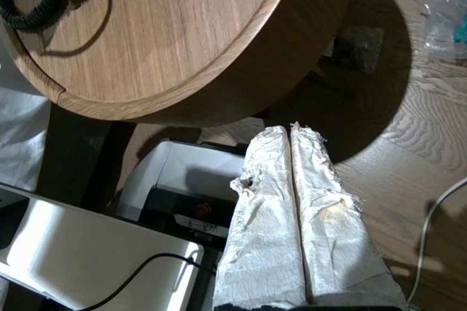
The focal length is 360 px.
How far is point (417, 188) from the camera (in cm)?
77.6
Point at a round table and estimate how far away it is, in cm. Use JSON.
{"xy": [168, 42], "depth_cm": 31.6}
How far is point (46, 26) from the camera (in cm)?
38.5
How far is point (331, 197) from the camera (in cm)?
8.9
